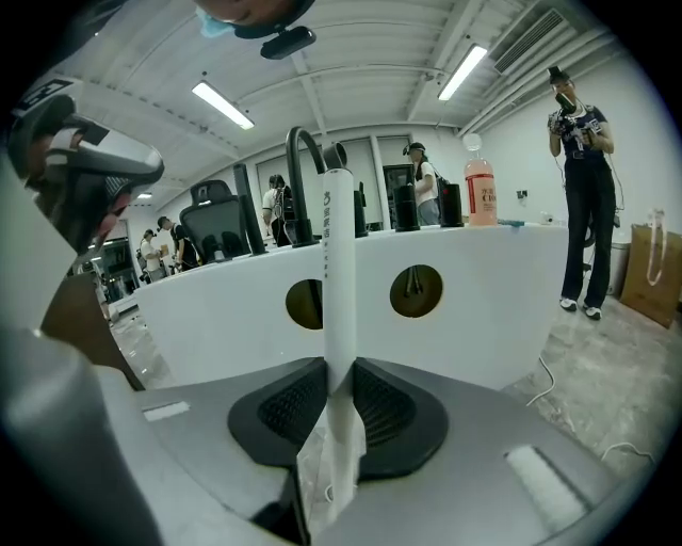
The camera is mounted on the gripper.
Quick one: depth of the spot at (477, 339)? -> 0.29 m
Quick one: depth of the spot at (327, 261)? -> 0.10 m
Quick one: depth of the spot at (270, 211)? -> 1.75 m
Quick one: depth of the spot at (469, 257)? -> 0.25 m
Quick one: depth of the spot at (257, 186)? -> 3.00 m
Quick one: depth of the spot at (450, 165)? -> 2.54 m
